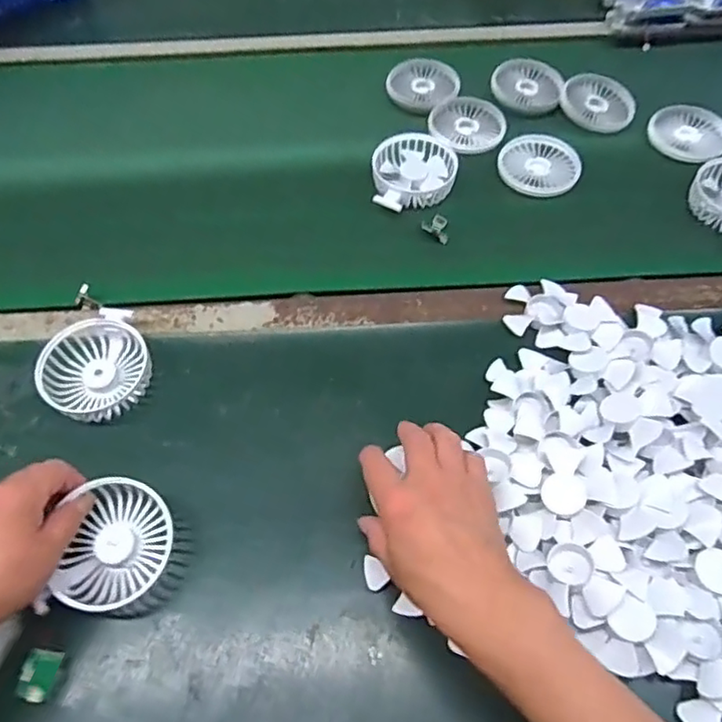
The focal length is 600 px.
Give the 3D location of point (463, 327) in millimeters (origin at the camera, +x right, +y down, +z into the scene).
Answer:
(95, -31, 562)

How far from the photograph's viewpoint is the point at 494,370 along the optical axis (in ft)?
1.734

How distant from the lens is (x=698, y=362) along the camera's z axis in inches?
20.42

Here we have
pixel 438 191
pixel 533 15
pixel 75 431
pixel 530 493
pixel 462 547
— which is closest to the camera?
pixel 462 547

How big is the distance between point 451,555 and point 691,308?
0.372m

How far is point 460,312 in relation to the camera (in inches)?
22.49

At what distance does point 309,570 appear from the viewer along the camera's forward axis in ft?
1.509

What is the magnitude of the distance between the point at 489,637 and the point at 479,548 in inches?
1.91

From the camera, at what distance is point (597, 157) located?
2.242 feet

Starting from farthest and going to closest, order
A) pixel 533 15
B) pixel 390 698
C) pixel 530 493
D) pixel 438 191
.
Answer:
1. pixel 533 15
2. pixel 438 191
3. pixel 530 493
4. pixel 390 698

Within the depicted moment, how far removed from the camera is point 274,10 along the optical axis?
849 millimetres

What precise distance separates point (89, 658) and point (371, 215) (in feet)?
1.534

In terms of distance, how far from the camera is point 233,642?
43.4 centimetres

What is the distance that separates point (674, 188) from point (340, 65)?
0.424m

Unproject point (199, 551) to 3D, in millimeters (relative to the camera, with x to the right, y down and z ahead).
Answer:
(-125, 148, 470)

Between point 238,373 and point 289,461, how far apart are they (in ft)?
0.306

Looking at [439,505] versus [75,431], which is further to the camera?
[75,431]

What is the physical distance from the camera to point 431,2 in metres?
0.844

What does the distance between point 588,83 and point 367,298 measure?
1.337 ft

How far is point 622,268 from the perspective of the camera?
23.85 inches

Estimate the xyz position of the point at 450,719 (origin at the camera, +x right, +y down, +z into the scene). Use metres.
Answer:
(0.060, 0.238, 0.402)

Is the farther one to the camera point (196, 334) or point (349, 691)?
point (196, 334)
